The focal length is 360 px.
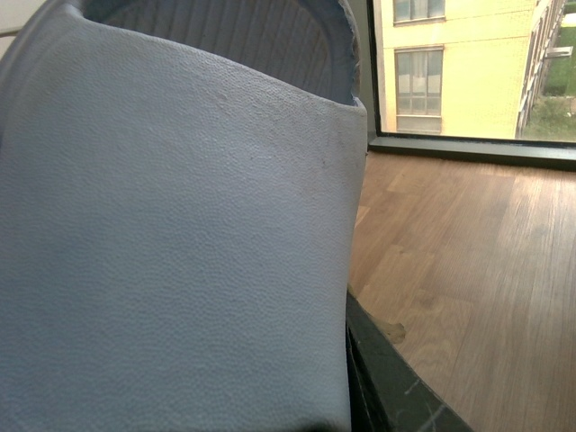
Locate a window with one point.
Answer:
(469, 72)

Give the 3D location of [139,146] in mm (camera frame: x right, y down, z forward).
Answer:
(-27, -13, 64)

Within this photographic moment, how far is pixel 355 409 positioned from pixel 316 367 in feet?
0.04

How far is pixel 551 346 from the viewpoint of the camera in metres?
0.61

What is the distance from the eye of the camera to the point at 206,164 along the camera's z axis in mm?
66

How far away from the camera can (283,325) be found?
0.07 m

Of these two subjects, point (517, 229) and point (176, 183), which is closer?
point (176, 183)

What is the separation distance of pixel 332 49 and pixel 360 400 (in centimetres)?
7.9

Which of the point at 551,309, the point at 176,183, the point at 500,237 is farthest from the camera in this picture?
the point at 500,237

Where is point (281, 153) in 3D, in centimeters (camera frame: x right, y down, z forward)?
(-0.1, -1.4, 7.2)

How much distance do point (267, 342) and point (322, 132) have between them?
0.146 feet

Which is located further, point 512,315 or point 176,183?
point 512,315

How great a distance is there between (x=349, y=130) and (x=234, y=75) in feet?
0.09

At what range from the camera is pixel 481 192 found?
3.376 ft

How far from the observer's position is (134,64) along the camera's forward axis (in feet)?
0.22

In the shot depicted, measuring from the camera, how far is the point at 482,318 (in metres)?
0.68

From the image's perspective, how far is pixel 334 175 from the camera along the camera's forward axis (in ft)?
0.26

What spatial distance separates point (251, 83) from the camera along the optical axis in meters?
0.07
